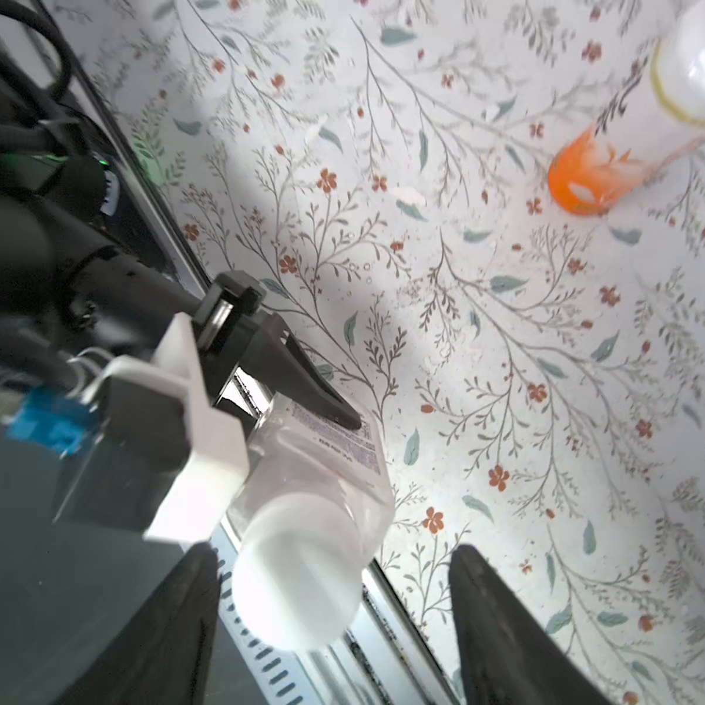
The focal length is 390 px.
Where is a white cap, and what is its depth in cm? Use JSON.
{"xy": [296, 574], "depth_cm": 11.5}
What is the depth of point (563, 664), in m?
0.063
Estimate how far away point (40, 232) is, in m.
0.166
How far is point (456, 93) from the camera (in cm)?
34.5
